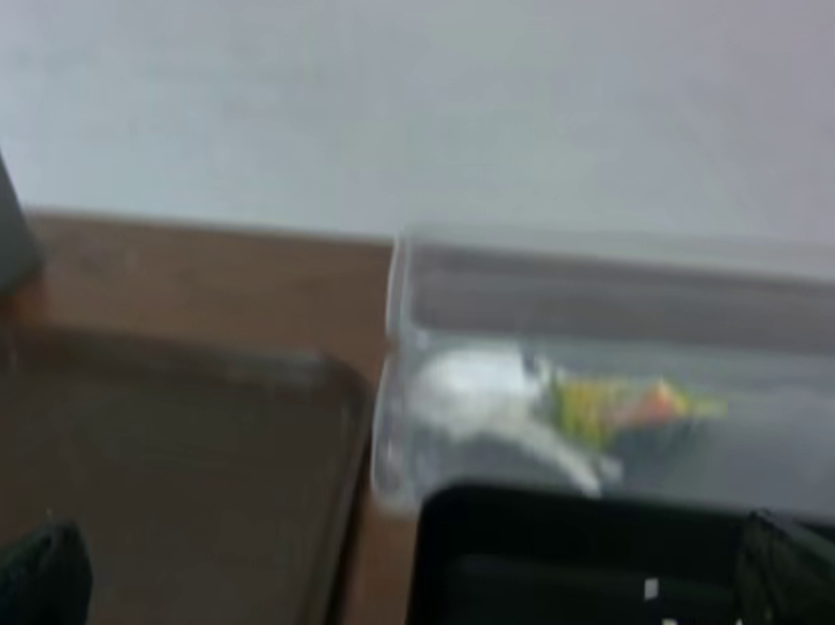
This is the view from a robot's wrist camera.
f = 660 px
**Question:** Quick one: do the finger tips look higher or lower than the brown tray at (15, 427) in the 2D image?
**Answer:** Lower.

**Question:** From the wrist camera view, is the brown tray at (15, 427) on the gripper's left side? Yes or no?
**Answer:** Yes.

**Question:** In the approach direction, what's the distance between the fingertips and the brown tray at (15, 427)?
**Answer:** 0.236 meters.

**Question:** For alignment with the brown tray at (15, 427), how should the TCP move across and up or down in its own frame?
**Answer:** Left by 0.216 meters / down by 0.128 meters.

